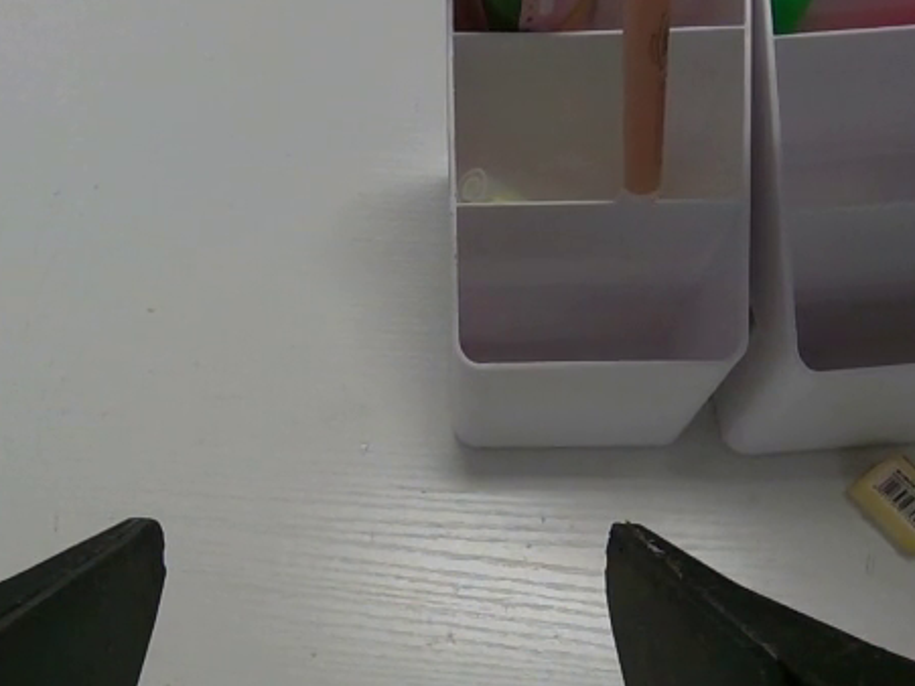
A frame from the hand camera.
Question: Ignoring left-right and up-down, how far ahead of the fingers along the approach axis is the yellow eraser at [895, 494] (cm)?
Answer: 9.3

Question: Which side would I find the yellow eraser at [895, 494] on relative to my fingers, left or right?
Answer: right

